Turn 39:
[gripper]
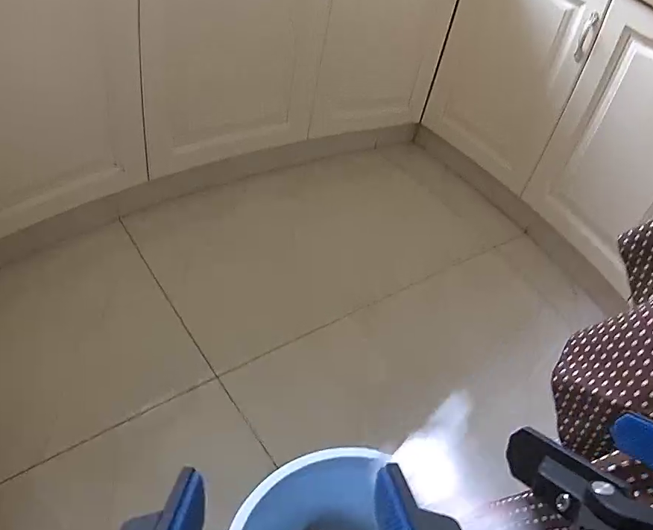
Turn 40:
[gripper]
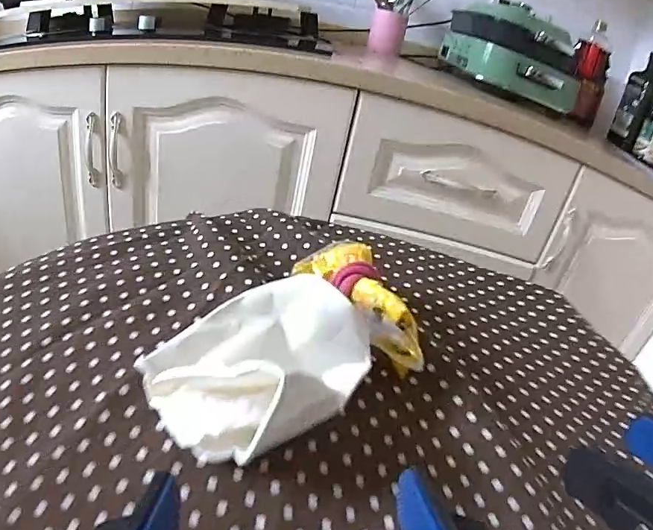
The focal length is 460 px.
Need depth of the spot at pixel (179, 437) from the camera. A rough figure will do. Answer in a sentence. Its depth is about 17 centimeters.
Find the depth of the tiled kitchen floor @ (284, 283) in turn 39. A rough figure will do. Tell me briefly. Somewhere near 91 centimeters.
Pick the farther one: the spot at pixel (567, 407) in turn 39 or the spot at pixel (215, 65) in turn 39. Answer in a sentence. That's the spot at pixel (215, 65) in turn 39.
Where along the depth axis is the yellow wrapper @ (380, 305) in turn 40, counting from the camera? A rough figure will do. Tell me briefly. Looks like 22 centimeters.
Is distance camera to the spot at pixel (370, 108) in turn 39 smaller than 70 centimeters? No.
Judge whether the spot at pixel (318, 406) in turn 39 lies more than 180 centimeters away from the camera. No.
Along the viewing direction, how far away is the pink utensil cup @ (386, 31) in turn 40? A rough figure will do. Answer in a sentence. That's 97 centimeters.
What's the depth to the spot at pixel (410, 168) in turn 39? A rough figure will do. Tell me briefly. Somewhere near 132 centimeters.
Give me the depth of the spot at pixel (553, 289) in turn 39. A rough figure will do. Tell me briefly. 109 centimeters or so.
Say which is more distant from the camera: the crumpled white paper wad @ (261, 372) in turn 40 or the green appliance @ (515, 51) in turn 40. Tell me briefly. Looks like the green appliance.
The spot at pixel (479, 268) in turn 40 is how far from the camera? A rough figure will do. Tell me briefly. 35 centimeters, roughly.
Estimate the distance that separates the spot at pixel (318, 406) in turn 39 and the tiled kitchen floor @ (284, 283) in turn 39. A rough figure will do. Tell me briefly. ~28 centimeters
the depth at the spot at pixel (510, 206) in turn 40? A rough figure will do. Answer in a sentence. The depth is 77 centimeters.
